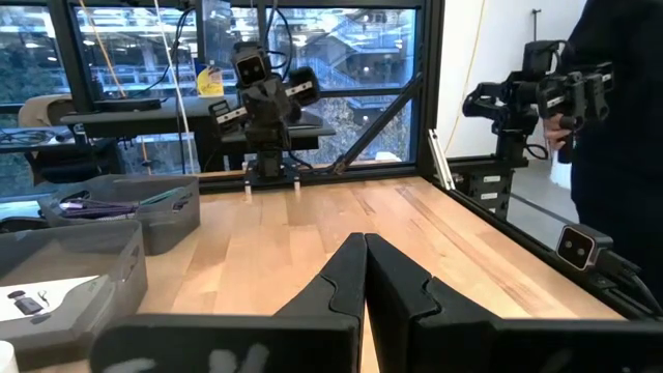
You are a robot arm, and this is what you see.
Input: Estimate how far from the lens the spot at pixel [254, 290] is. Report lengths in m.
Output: Close to 0.402 m.
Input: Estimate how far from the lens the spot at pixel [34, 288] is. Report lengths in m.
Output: Close to 0.367 m.
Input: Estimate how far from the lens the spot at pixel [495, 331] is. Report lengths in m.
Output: Close to 0.037 m.
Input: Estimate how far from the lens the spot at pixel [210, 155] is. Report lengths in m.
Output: Close to 1.039 m.
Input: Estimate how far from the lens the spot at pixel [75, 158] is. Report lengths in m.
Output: Close to 2.666 m.
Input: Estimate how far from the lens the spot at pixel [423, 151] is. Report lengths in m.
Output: Close to 0.794 m.
